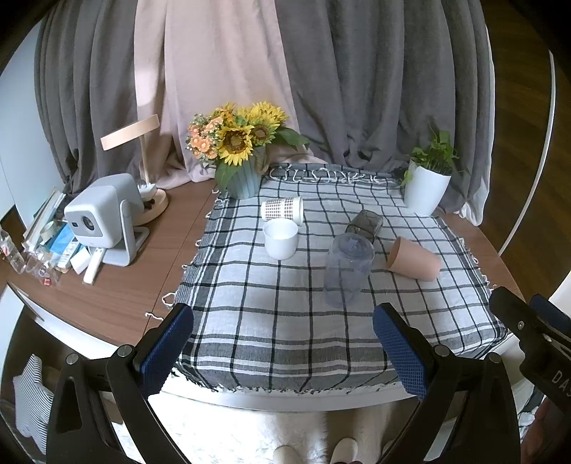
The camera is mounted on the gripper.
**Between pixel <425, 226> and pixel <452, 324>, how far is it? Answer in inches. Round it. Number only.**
13

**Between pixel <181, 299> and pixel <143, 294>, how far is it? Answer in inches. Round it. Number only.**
4

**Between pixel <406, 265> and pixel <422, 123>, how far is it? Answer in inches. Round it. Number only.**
20

